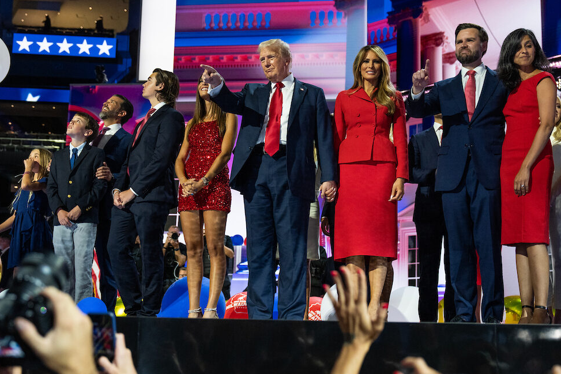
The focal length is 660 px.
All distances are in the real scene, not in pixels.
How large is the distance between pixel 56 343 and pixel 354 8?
21.1 feet

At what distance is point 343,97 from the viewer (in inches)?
133

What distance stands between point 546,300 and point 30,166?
10.7 ft

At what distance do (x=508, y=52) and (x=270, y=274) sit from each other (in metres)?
1.61

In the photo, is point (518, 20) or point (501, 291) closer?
point (501, 291)

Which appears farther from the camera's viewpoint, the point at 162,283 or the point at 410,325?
the point at 162,283

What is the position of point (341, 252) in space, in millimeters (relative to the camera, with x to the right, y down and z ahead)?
(296, 318, 3246)

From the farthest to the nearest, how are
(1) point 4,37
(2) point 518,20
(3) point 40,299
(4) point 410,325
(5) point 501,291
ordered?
(1) point 4,37, (2) point 518,20, (5) point 501,291, (4) point 410,325, (3) point 40,299

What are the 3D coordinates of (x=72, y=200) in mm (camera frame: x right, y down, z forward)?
(-1243, 82, 3956)

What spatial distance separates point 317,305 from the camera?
4619 millimetres

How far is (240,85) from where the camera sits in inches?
292

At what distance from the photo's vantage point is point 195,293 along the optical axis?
352 centimetres

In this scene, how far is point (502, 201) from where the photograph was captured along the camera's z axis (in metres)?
3.17

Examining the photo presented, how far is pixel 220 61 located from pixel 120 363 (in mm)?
6431

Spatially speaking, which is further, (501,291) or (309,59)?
(309,59)

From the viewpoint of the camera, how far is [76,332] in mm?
1042

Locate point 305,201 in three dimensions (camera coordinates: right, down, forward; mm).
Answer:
(125, 74, 3268)

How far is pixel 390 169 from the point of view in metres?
3.27

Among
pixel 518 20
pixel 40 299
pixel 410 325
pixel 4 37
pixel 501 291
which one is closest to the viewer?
pixel 40 299

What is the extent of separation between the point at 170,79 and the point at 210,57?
3.59 m

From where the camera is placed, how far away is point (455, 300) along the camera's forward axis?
312 cm

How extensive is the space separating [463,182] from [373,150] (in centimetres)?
46

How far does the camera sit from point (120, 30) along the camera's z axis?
31.7 ft
